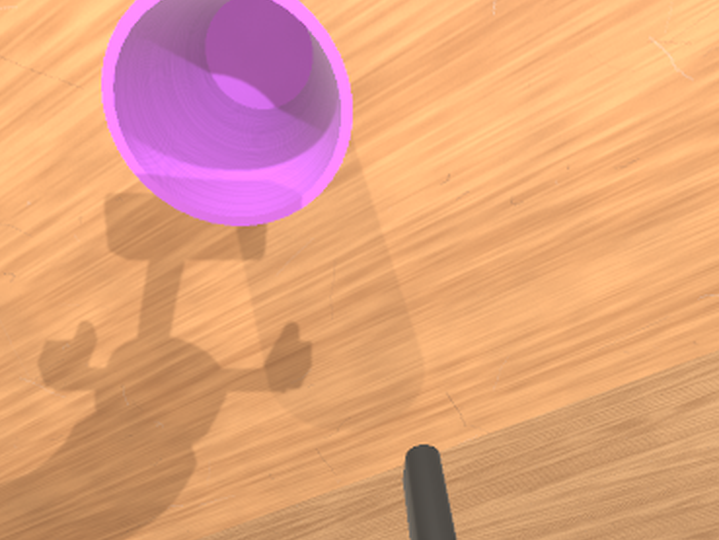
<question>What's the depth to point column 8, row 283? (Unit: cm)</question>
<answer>26.7 cm</answer>
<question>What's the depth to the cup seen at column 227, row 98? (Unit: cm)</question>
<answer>22.0 cm</answer>
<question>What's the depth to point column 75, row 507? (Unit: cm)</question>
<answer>36.1 cm</answer>
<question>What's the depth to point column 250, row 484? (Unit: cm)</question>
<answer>35.3 cm</answer>
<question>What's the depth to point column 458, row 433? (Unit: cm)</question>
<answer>33.4 cm</answer>
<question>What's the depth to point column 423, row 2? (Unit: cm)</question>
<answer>21.2 cm</answer>
